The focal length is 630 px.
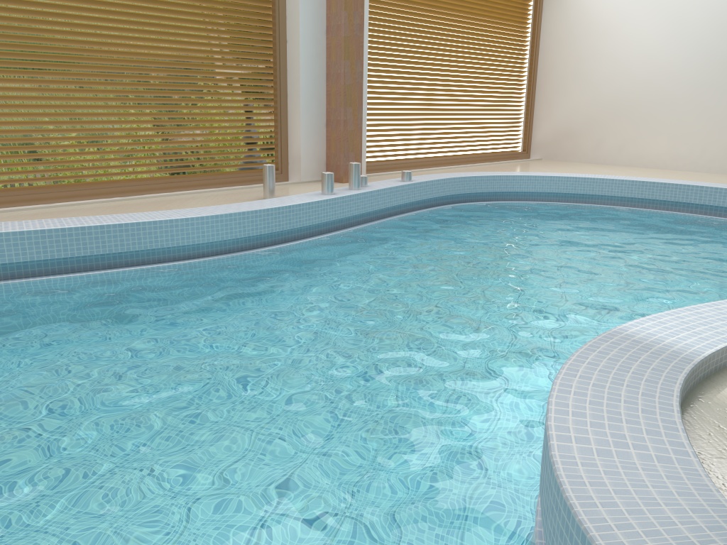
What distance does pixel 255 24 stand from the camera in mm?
6911

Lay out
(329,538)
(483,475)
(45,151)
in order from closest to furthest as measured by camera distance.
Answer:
(329,538), (483,475), (45,151)

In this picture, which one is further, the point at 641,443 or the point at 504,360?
the point at 504,360

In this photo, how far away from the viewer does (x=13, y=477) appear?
6.46 ft

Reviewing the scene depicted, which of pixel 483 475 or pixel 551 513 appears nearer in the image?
pixel 551 513

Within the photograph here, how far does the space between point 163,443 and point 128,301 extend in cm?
172

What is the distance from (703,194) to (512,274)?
3765 mm

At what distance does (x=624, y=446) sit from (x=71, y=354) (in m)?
2.42

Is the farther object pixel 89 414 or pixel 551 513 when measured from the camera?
pixel 89 414

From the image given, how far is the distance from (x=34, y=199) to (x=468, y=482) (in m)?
4.80

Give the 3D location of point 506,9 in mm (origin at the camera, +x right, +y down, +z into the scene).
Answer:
(2278, -4189, 10026)

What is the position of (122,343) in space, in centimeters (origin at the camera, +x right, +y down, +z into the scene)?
(-118, 34, 307)

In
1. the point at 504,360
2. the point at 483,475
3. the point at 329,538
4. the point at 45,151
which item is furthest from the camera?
the point at 45,151

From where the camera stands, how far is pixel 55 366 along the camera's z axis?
2.79 m

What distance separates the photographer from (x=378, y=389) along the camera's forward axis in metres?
2.62

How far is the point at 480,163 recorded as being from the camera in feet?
32.6

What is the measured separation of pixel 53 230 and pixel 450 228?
137 inches

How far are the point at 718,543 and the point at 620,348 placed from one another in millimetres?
1032

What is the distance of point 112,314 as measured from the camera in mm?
3473

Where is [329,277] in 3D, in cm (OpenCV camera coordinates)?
(-23, 3, 429)

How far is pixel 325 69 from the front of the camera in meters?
7.08

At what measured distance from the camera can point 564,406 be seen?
5.80 feet

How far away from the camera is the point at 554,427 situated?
165 cm
